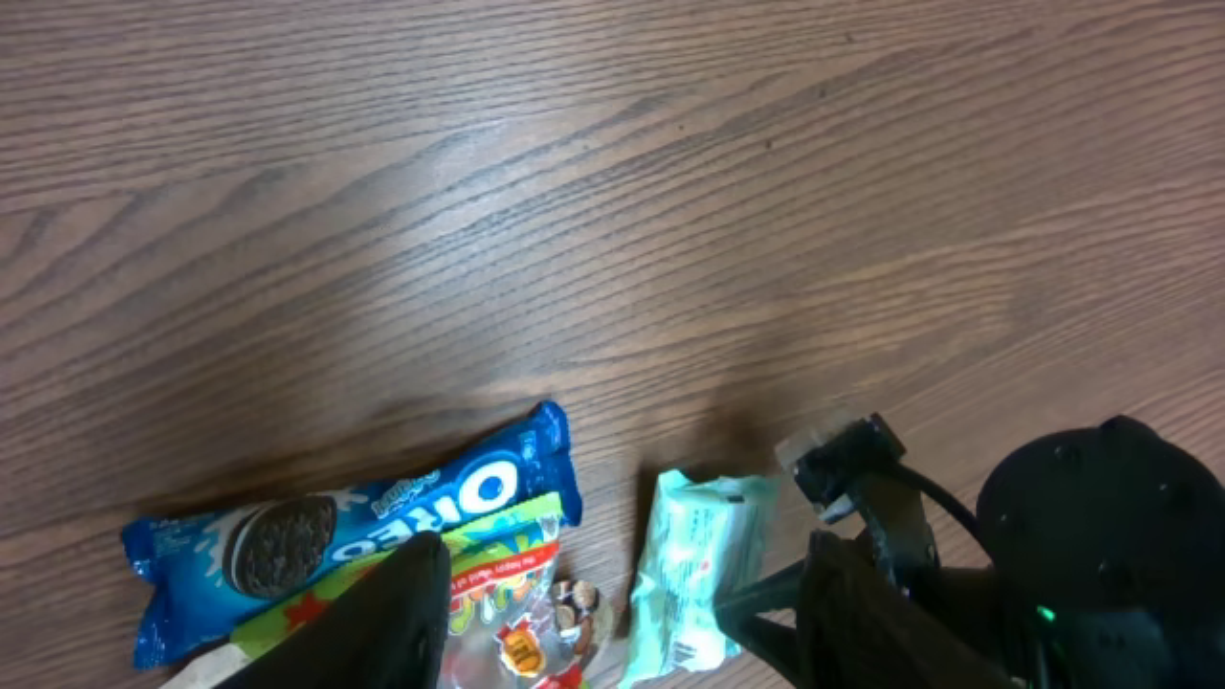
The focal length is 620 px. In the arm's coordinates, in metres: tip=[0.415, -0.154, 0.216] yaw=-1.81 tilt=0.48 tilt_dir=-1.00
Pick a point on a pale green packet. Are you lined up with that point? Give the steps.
Pale green packet: at (712, 515)
Going straight down, the gripper lands at: (458, 362)
Offset right in the picture ≈ 0.123 m
Offset up in the picture ≈ -0.080 m
Picture right, in the arm's axes = (cos(yaw), sin(yaw)) = (cos(-1.81), sin(-1.81)) = (-0.237, -0.972)
Picture up, in the arm's axes = (-sin(yaw), cos(yaw)) = (0.972, -0.237)
Move = offset right · picture right + offset up · picture up = 0.123 · (-0.237, -0.972) + (-0.080) · (0.972, -0.237) = (-0.107, -0.101) m
New position = tip + move = (0.415, -0.154) + (-0.107, -0.101) = (0.308, -0.255) m
Distance to move = √((-0.107)² + (-0.101)²) = 0.147 m
Lined up (within 0.02 m)? 0.147 ≥ 0.02, so no
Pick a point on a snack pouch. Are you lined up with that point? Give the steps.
Snack pouch: at (226, 561)
Going straight down, the gripper lands at: (458, 362)
Offset right in the picture ≈ -0.098 m
Offset up in the picture ≈ -0.074 m
Picture right, in the arm's axes = (cos(yaw), sin(yaw)) = (cos(-1.81), sin(-1.81)) = (-0.237, -0.972)
Picture up, in the arm's axes = (-sin(yaw), cos(yaw)) = (0.972, -0.237)
Move = offset right · picture right + offset up · picture up = -0.098 · (-0.237, -0.972) + (-0.074) · (0.972, -0.237) = (-0.049, 0.113) m
New position = tip + move = (0.415, -0.154) + (-0.049, 0.113) = (0.366, -0.041) m
Distance to move = √((-0.049)² + 0.113²) = 0.123 m
Lined up (within 0.02 m)? 0.123 ≥ 0.02, so no
